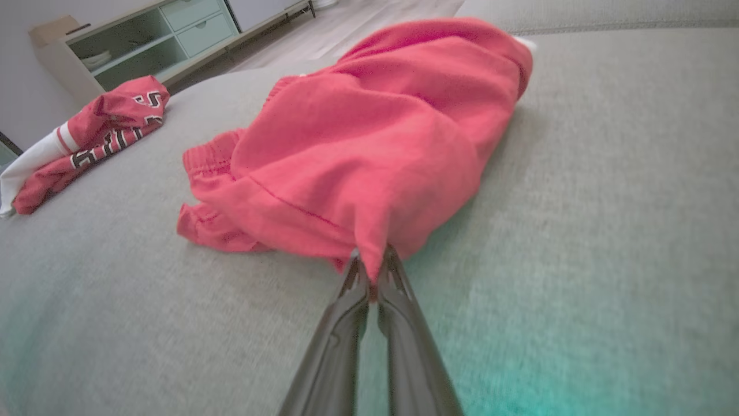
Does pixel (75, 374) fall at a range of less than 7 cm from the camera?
Nope
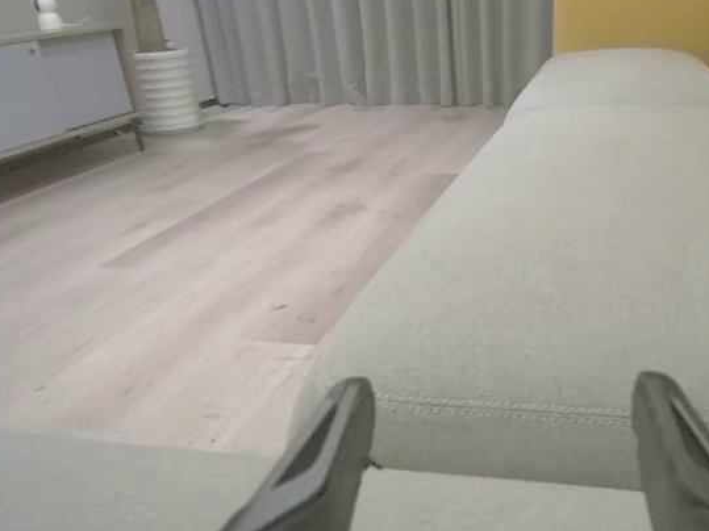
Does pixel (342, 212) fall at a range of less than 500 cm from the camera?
Yep
